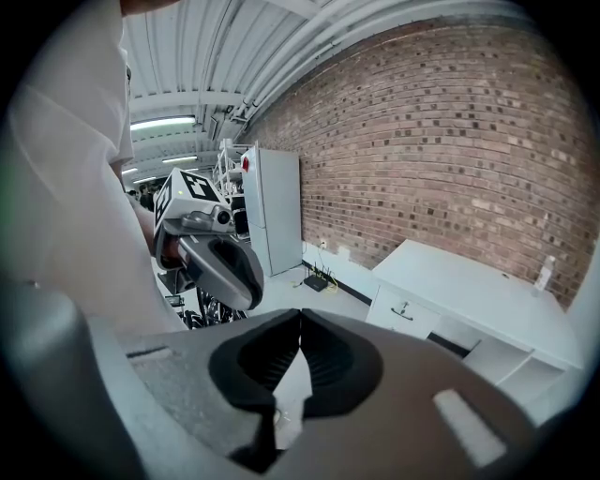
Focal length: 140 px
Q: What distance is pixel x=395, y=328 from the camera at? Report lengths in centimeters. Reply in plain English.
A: It's about 58.3 cm away.
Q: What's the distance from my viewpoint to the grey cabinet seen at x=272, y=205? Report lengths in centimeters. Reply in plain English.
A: Estimated at 156.6 cm.
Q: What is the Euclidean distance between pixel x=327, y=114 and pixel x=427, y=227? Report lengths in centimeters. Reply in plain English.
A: roughly 139.2 cm
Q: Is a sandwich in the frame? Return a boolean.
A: False
